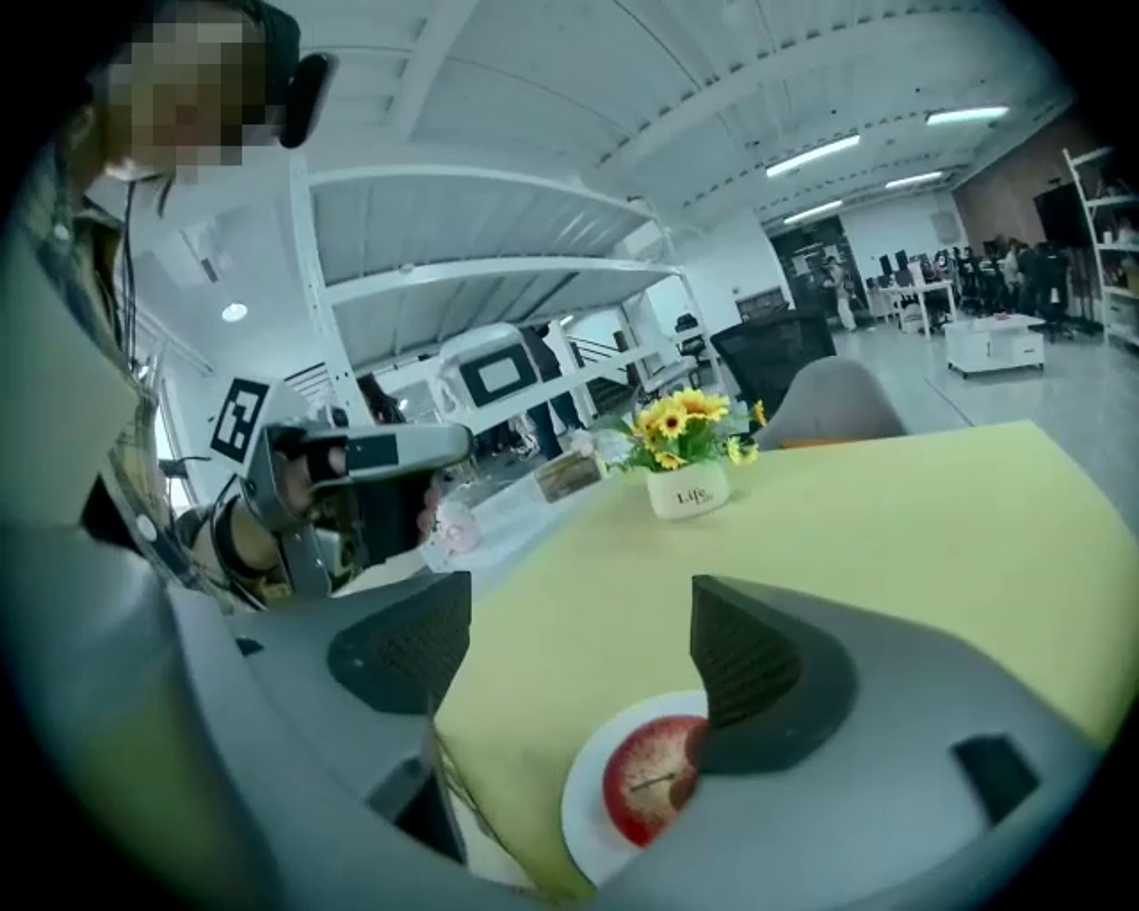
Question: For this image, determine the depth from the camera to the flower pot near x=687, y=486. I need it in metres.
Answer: I'd estimate 0.360 m.

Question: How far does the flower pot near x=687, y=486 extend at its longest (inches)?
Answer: It measures roughly 4.7 in.

